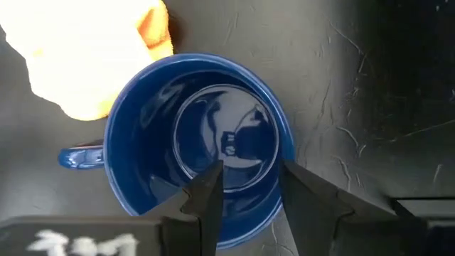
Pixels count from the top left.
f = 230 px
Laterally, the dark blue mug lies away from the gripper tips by 3.7 centimetres to the left.
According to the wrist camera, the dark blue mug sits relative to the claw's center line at 0.1 centimetres up.
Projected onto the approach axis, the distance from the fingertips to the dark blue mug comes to 8.2 centimetres.
